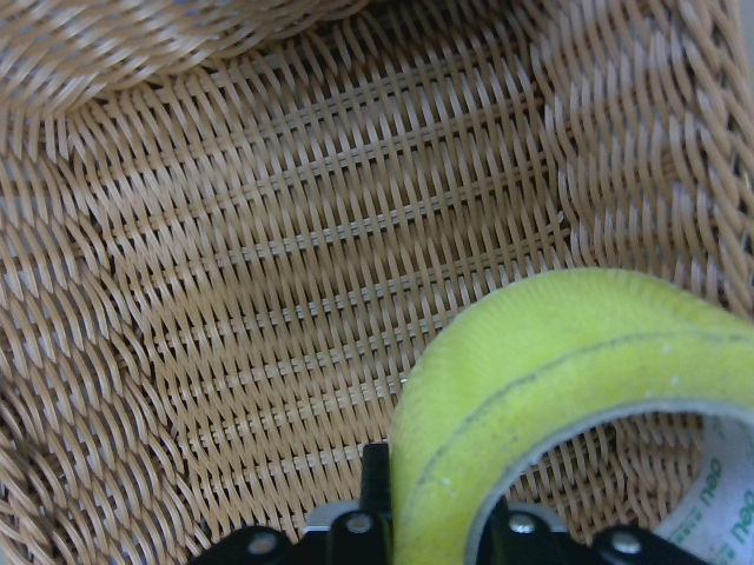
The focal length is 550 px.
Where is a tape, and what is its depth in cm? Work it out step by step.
Pixel: (567, 352)
Edges: (392, 471), (723, 311)
Size in pixels = √((723 − 392)² + (471 − 311)²) = 368 px
Physical size ≈ 8.0 cm
Distance from the camera = focal length × physical size / size in pixels = 550 × 8.0 / 368 = 12.0 cm
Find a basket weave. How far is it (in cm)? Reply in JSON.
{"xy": [250, 217], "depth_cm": 21.4}
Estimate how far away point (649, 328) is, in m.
0.108
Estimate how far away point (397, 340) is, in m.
0.222
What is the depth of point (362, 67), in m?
0.205
